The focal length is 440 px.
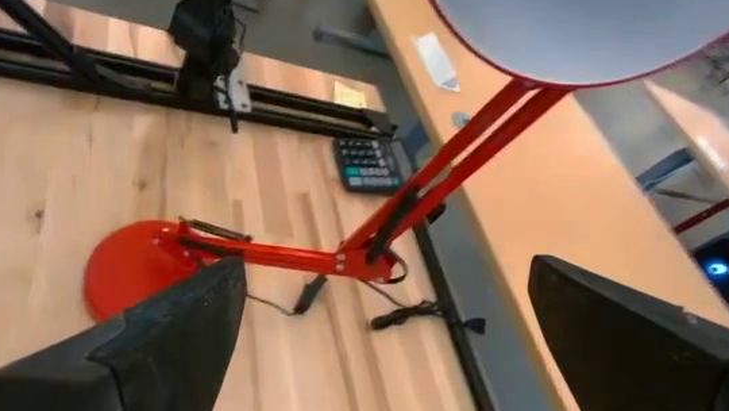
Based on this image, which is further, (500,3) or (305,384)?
(305,384)

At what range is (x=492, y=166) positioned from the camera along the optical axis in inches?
35.32

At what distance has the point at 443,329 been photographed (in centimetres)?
67.4

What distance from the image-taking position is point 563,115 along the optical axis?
49.40 inches

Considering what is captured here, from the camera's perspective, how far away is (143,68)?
2.172ft

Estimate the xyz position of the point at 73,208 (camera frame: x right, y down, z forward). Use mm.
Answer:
(-351, 4, 511)

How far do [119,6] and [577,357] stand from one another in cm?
216.6

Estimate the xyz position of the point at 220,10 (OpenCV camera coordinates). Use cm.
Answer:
(-18.5, -25.0, 55.0)

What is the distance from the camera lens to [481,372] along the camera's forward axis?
641 millimetres

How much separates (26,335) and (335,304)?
1.147 ft

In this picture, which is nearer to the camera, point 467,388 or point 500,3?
point 500,3

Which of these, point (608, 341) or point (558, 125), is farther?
point (558, 125)

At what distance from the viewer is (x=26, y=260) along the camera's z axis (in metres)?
0.455

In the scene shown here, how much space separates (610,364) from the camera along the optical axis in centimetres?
8.0

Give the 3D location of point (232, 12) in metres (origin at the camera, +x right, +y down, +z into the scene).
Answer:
(-0.178, -0.259, 0.580)

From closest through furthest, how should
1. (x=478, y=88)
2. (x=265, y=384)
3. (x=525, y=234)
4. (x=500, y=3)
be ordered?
1. (x=500, y=3)
2. (x=265, y=384)
3. (x=525, y=234)
4. (x=478, y=88)

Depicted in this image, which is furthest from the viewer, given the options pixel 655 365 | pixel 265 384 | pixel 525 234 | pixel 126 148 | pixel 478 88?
pixel 478 88

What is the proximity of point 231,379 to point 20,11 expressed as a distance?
505 mm

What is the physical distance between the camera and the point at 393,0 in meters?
1.161

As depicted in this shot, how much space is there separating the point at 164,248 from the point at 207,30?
284 millimetres

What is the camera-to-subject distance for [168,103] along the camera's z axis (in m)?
0.663

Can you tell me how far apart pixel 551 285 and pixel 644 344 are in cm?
2.7

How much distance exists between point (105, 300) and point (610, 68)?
48.8 cm
